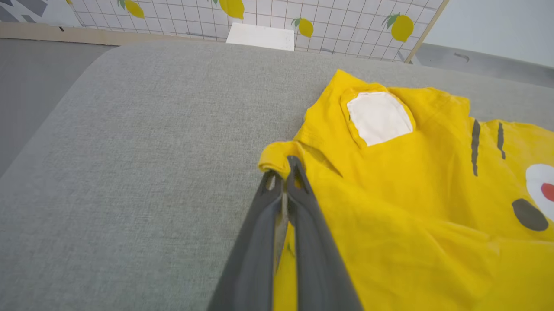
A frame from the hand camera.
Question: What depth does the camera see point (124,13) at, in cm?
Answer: 70.5 centimeters

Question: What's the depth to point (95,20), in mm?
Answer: 723 millimeters

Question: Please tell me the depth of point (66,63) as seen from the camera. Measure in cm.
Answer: 74.9 centimeters

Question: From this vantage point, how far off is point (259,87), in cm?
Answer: 24.3 centimeters

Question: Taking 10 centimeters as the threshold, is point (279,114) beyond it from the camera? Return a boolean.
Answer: True

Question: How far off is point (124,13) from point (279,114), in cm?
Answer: 84.0 centimeters

